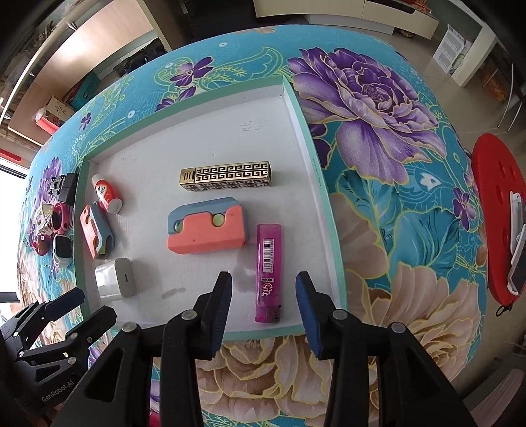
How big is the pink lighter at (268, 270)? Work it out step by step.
True size: about 8.0 cm
Edges: (267, 322), (269, 223)
Size in pixels = sqrt((269 - 267)^2 + (322 - 223)^2) = 99 px
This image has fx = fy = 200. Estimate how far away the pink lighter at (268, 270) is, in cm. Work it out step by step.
Distance from the camera = focal length * true size / size in pixels = 200 * 8.0 / 99 = 16.2 cm
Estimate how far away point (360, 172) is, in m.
0.165
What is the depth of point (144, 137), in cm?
20.7
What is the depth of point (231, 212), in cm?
15.5
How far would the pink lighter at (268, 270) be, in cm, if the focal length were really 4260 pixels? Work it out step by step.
Distance from the camera = focal length * true size / size in pixels = 4260 * 8.0 / 99 = 344.2 cm
